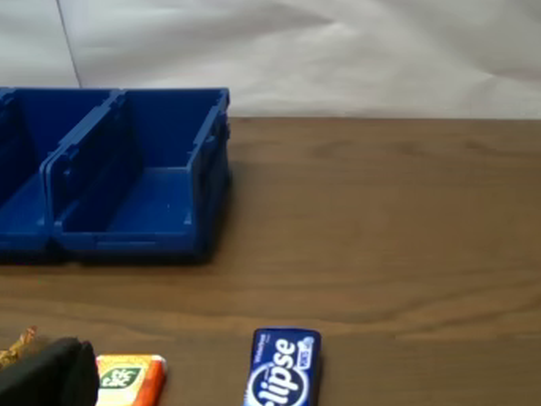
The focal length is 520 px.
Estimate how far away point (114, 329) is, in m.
0.32
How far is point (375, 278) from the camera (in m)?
0.37
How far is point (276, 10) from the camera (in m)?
0.54
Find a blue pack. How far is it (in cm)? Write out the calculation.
Position in the image: (279, 398)
Edge pixels: (245, 394), (315, 400)
Span in pixels = √((315 - 245)² + (400 - 394)²) = 70 px
Actual span ≈ 3.4 cm
Distance = focal length × actual span / span in pixels = 520 × 3.4 / 70 = 25.3 cm
